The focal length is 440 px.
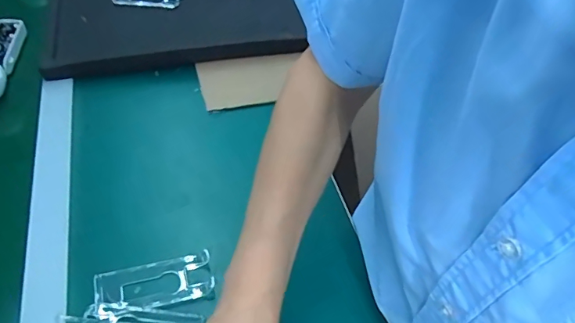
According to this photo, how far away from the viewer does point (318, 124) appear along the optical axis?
0.343 metres

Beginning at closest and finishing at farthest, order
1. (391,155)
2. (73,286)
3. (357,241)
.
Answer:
(391,155), (73,286), (357,241)

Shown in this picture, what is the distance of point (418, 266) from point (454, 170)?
0.087 metres

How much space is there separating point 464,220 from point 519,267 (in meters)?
0.037

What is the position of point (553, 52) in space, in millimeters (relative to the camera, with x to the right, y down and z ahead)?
(99, -41, 173)

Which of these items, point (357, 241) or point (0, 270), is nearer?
point (357, 241)

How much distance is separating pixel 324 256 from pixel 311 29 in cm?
23.0

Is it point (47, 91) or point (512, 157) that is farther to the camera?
point (47, 91)

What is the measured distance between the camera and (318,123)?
1.124 feet

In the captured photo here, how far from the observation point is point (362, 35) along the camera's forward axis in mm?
289

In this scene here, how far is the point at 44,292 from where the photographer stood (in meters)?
0.414

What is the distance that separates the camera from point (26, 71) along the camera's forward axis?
62.2cm

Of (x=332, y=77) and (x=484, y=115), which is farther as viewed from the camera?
(x=332, y=77)

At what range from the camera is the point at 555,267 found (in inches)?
7.82

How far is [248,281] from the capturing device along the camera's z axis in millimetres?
293

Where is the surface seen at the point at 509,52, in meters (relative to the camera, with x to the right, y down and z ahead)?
(0.091, -0.046, 0.191)

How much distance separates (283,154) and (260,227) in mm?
58

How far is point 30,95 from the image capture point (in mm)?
614

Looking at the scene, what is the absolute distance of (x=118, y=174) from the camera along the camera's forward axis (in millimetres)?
497

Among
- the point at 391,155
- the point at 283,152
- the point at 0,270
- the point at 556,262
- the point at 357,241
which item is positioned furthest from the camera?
the point at 0,270

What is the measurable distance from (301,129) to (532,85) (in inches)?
6.99

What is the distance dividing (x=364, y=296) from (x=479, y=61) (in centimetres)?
31.0

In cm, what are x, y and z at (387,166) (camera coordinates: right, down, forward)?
(6.4, 0.3, 29.4)
